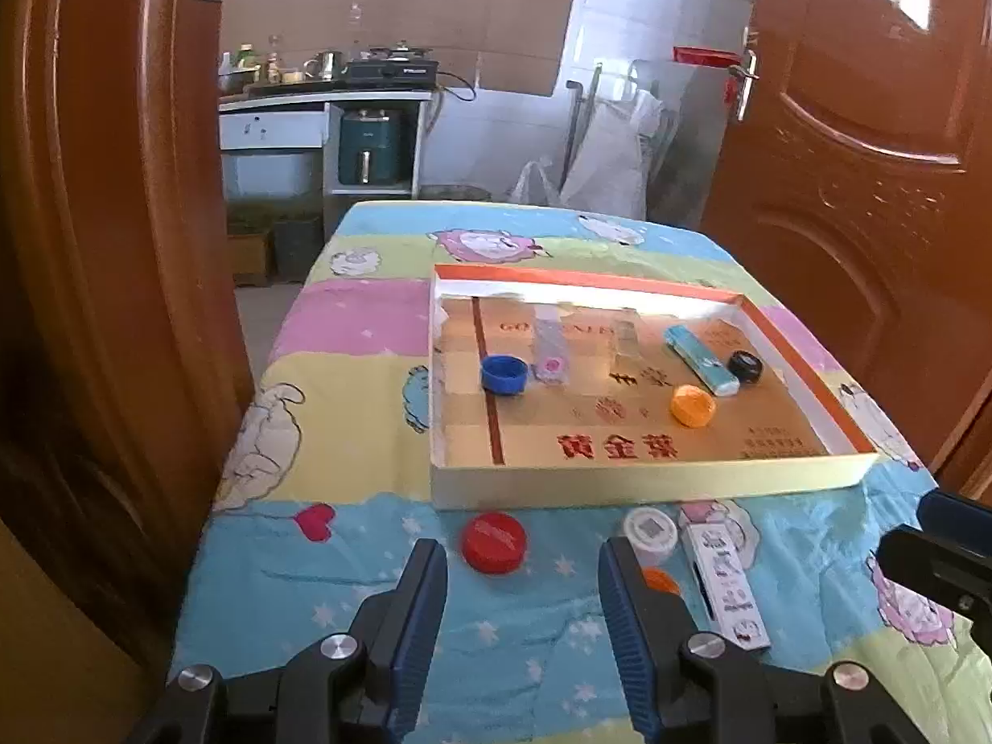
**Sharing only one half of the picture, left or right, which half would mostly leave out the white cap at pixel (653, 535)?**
left

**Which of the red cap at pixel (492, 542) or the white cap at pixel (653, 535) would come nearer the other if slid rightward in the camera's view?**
the red cap

